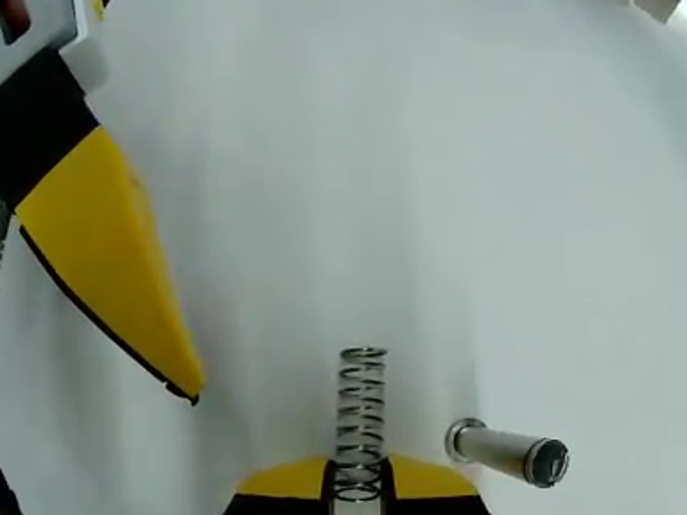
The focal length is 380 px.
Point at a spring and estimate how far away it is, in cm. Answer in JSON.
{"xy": [361, 401], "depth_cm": 12.5}
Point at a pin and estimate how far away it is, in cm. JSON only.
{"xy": [508, 451], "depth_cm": 8.1}
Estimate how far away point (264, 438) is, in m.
0.125
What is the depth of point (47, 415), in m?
0.123
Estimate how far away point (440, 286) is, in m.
0.141
